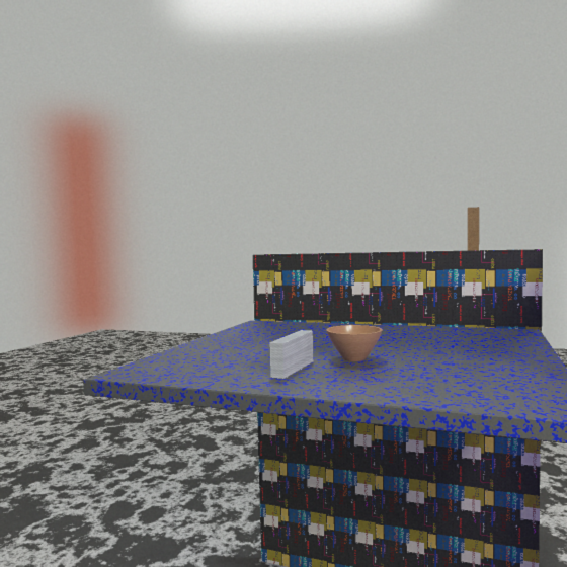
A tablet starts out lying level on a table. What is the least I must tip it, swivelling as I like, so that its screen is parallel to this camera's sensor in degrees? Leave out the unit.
86

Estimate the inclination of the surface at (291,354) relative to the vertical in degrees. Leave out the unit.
0

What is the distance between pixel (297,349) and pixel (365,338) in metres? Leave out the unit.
0.138

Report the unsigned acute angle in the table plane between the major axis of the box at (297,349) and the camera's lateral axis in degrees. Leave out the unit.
65

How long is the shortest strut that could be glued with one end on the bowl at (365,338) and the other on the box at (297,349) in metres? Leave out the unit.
0.031

